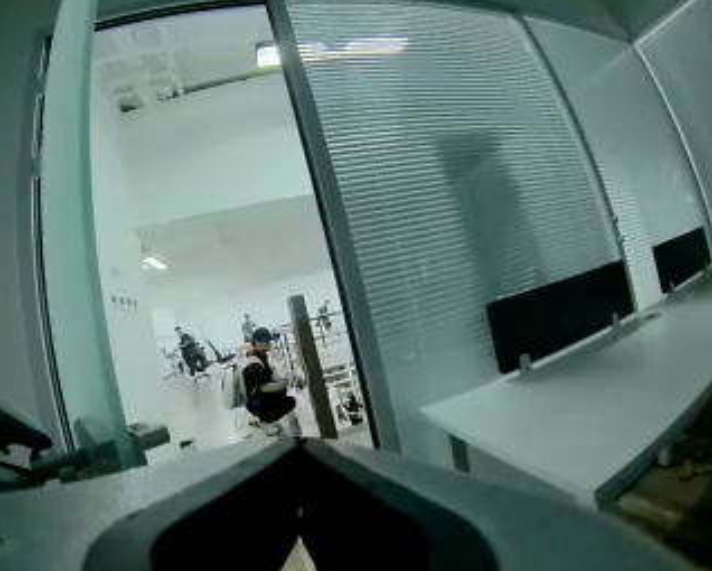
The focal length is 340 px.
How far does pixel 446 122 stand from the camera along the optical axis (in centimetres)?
113.0

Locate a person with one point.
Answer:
(256, 370)

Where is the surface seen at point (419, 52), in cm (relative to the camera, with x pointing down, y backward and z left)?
(-88.6, -113.7, -27.0)

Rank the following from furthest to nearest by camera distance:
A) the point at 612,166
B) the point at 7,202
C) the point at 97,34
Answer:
the point at 612,166 → the point at 97,34 → the point at 7,202

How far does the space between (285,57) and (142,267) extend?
208.1cm

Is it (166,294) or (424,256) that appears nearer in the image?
(424,256)

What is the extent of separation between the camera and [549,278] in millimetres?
1184

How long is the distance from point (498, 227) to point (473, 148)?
0.295 metres

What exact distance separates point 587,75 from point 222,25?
232.3cm

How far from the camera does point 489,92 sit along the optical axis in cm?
121.1

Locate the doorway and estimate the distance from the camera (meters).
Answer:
(191, 251), 2.537 meters

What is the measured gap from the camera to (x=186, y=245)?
2530mm

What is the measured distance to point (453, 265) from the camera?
1.070 metres

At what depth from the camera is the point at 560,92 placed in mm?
1340

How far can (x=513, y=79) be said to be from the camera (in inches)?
49.90

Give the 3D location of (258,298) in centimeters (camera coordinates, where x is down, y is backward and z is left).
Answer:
(11.6, -267.5, 79.2)

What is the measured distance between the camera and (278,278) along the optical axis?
2.741 meters

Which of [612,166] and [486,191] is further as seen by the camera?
[612,166]

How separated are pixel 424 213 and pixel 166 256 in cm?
225.4
